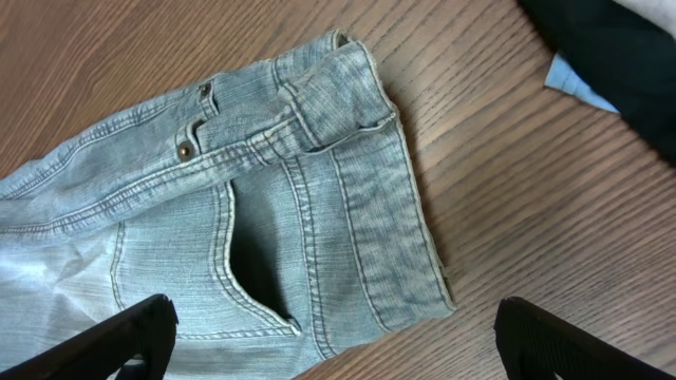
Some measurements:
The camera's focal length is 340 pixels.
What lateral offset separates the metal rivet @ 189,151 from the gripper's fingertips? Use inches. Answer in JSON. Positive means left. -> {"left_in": 3.2}
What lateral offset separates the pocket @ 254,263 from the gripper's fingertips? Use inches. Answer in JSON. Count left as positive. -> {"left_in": 2.2}
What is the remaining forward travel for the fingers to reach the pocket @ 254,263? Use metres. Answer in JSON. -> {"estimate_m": 0.116}
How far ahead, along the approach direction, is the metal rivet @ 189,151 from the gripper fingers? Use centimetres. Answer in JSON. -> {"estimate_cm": 10.8}
